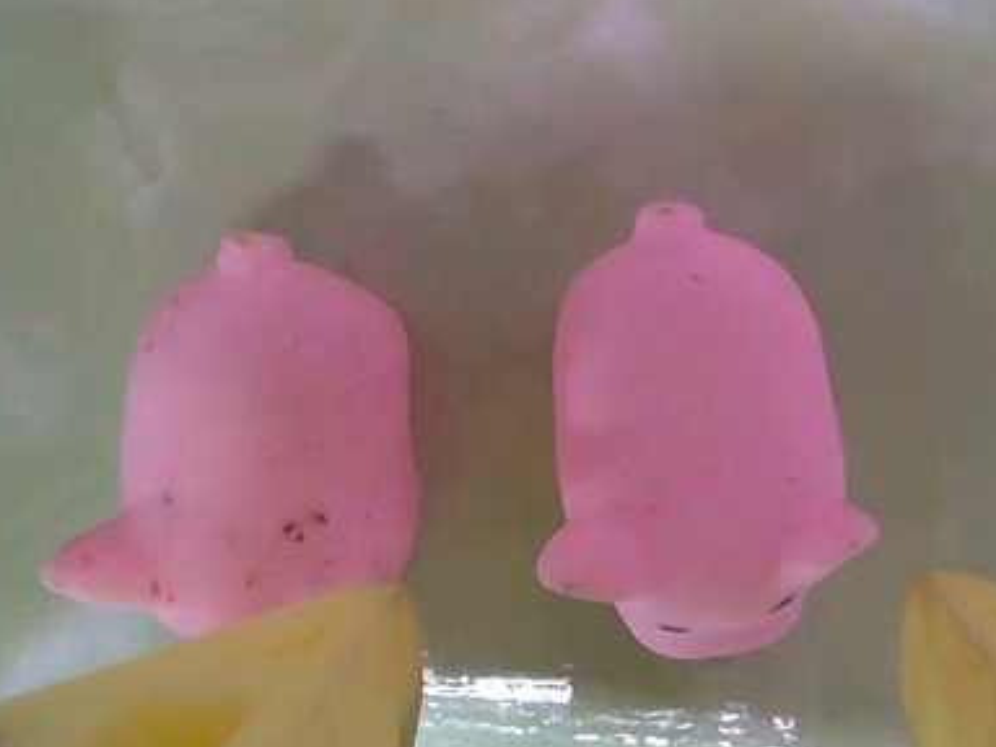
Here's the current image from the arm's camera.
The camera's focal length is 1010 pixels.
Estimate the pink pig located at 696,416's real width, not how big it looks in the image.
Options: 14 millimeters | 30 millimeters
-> 30 millimeters
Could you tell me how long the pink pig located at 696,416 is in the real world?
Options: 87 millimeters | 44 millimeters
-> 44 millimeters
